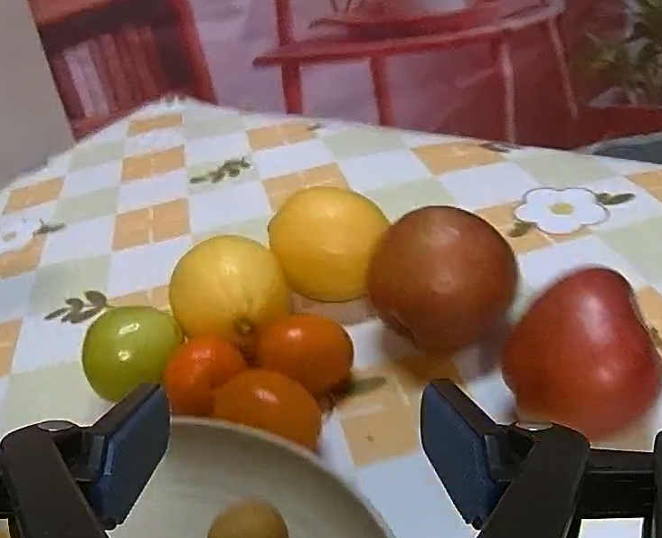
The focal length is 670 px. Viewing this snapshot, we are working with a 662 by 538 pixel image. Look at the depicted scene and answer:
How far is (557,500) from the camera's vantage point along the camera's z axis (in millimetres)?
80

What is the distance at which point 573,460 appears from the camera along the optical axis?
9.1 centimetres

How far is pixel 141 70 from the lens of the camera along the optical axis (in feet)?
2.829

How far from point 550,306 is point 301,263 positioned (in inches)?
5.16

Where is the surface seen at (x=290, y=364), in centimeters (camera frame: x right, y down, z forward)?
(-1.6, 3.9, 27.5)

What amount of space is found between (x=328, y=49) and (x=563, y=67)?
0.367 m

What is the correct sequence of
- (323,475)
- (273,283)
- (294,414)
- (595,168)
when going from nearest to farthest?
1. (323,475)
2. (294,414)
3. (273,283)
4. (595,168)

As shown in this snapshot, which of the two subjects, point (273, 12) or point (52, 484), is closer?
point (52, 484)

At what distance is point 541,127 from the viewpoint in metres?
1.010

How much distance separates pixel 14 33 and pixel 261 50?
52.5 centimetres

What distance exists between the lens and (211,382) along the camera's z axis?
0.272 m

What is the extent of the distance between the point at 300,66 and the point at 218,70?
0.374 feet

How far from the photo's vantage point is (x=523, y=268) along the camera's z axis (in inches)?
13.62

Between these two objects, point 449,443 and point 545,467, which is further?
point 449,443

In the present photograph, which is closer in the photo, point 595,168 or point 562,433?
point 562,433

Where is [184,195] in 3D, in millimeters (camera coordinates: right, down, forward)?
(-108, -54, 490)

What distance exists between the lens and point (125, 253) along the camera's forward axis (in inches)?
16.91

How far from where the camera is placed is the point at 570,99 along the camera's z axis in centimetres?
99.3

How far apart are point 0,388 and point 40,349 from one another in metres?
0.035

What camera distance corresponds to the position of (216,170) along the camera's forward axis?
0.515 m

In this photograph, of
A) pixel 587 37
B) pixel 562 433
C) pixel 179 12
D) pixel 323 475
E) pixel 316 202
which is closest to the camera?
pixel 562 433

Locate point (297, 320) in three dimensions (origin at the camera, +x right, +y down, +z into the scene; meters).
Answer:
(-0.014, 0.022, 0.286)

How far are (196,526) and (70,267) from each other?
24.9 cm
